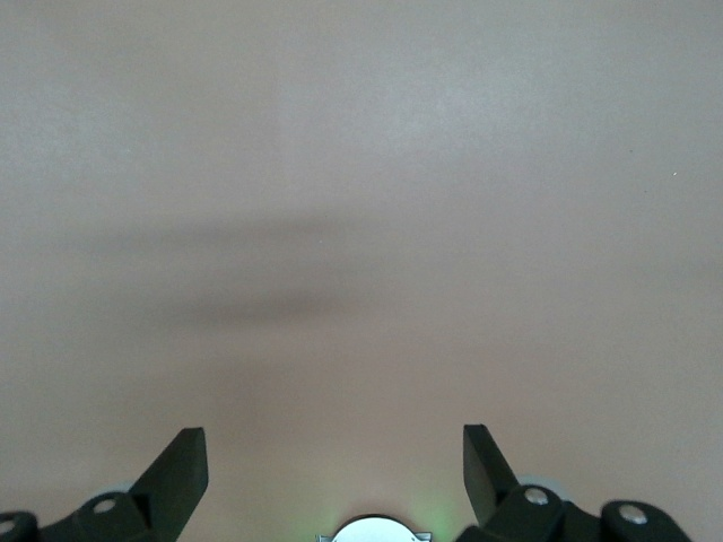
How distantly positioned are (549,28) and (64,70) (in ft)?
1.923

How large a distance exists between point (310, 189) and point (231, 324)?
220 millimetres

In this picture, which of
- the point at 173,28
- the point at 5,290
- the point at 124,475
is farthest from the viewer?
the point at 124,475

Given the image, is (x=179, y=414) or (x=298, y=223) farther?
(x=179, y=414)

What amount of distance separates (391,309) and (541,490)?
19.58 inches

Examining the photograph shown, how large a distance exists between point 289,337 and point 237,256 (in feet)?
0.433

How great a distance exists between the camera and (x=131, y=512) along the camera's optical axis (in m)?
0.101

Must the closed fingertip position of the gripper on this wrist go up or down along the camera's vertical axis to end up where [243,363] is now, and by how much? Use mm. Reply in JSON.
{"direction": "down", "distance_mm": 69}

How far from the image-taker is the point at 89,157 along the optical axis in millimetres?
554

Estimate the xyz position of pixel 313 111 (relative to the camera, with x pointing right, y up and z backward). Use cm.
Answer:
(-6.3, 19.9, -53.8)

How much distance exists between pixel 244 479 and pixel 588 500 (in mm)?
539

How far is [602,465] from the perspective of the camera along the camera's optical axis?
2.176ft

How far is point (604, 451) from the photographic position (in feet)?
2.155

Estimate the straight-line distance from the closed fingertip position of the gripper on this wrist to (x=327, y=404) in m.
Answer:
0.497

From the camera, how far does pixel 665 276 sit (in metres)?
0.586

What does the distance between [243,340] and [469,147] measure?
0.400 metres

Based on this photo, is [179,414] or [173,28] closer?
[173,28]

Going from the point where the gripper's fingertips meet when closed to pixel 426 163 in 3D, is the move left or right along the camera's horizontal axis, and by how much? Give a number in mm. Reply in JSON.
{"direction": "right", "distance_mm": 89}

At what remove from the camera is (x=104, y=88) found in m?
0.533

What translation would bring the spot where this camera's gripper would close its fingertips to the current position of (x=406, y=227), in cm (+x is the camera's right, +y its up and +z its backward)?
(6.5, 11.9, -41.0)

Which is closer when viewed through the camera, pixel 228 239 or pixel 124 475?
pixel 228 239

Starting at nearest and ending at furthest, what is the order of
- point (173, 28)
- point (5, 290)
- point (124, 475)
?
1. point (173, 28)
2. point (5, 290)
3. point (124, 475)

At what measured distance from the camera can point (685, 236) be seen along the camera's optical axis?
0.573 metres

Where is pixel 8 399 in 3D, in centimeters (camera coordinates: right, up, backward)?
(-52.7, -18.7, -64.2)

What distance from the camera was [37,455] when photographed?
0.667 meters

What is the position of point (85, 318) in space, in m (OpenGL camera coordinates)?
(-0.392, -0.065, -0.609)

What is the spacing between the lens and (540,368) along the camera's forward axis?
2.044 ft
